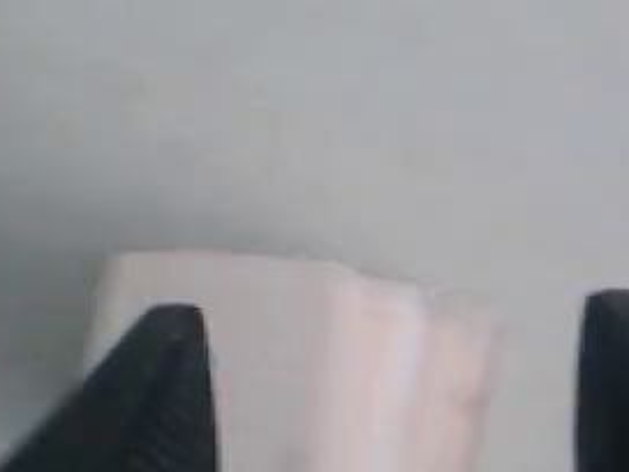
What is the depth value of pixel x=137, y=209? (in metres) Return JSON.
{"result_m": 0.444}
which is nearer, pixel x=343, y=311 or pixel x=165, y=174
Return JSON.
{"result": "pixel x=343, y=311"}
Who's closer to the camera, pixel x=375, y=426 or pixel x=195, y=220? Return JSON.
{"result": "pixel x=375, y=426"}
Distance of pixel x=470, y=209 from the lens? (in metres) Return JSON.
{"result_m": 0.420}
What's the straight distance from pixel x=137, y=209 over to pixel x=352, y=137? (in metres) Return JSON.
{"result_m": 0.087}
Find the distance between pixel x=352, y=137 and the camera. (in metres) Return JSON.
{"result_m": 0.433}
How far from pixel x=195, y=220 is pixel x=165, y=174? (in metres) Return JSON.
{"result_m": 0.023}
